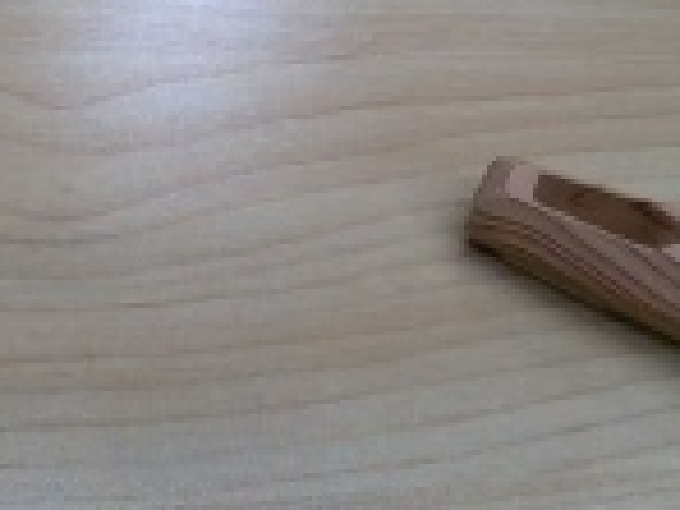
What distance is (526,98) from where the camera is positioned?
0.194m

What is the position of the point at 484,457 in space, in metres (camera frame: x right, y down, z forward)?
(0.018, 0.027, 0.138)

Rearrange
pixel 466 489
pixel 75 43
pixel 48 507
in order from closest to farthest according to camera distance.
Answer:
pixel 48 507 → pixel 466 489 → pixel 75 43

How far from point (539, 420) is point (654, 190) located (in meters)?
0.059

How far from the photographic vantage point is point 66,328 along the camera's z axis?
0.131 metres

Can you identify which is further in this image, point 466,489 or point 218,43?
point 218,43

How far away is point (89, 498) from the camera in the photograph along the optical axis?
0.117m

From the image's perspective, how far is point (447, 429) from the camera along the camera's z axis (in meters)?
0.140

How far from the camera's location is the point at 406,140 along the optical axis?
6.96 inches

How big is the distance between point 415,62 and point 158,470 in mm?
101

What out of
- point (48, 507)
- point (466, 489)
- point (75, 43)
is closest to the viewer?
point (48, 507)

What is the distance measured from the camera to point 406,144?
0.176 meters

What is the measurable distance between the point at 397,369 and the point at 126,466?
0.137 feet

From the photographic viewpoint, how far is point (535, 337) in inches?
6.11

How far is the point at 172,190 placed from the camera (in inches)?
6.03

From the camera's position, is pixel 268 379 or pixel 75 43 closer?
pixel 268 379

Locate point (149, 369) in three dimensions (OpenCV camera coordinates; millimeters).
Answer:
(-26, 15, 131)

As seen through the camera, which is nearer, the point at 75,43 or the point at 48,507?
the point at 48,507

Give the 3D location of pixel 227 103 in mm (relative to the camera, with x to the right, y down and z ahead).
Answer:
(-20, -26, 170)

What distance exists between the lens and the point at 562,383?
0.495 feet

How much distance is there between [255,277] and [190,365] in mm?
19

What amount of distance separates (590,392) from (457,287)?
0.078 ft

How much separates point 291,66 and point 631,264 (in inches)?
2.61
